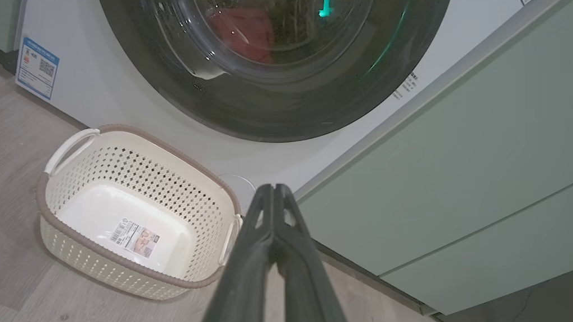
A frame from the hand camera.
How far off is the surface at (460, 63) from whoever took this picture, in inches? 16.9 in.
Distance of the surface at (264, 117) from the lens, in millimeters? 484 mm.
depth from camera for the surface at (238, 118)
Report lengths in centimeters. 48.6 cm.
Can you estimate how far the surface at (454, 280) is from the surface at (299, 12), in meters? 0.916 m.
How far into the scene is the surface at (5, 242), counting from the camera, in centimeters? 39.3 cm.
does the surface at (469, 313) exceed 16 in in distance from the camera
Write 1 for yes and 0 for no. 1
